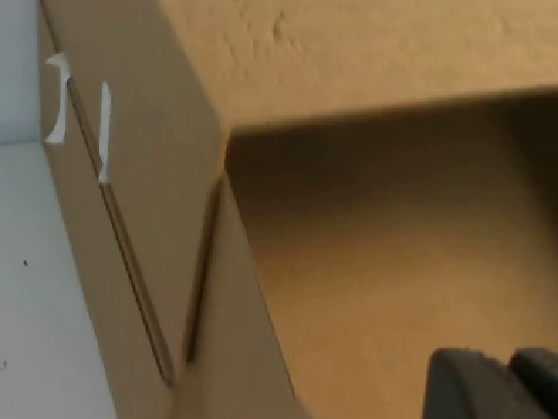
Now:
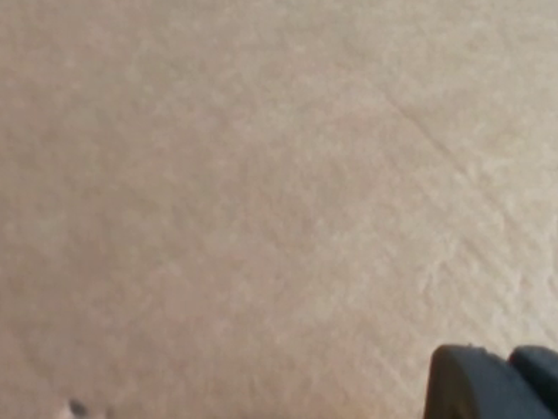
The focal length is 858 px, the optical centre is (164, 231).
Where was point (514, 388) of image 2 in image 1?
on the gripper
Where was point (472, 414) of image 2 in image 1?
on the gripper
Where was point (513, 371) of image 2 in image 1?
on the gripper
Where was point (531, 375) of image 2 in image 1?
on the gripper
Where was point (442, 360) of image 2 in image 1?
on the gripper
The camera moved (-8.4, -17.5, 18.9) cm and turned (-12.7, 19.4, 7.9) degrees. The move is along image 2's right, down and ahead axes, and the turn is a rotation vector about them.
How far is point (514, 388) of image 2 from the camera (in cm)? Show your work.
Match in image 1: it moves with the camera, so can't triangulate
Estimated depth ~ 10.2 cm
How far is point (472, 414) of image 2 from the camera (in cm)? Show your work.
Match in image 1: it moves with the camera, so can't triangulate
Estimated depth ~ 9.9 cm
